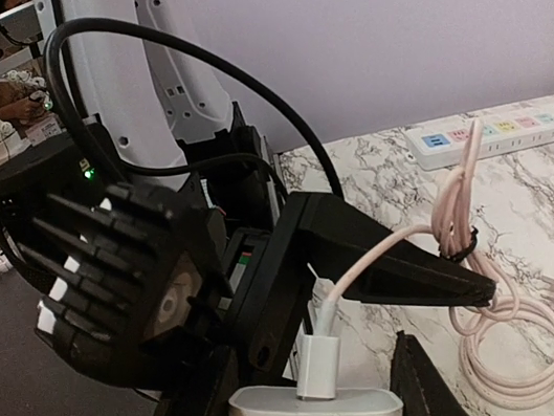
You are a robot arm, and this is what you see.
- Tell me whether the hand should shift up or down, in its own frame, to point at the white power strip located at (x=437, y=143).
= down
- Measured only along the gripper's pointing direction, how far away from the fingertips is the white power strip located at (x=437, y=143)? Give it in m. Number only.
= 0.394
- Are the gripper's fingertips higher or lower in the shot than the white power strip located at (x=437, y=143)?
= lower
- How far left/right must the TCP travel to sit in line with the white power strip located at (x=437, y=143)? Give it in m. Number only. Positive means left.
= -0.191
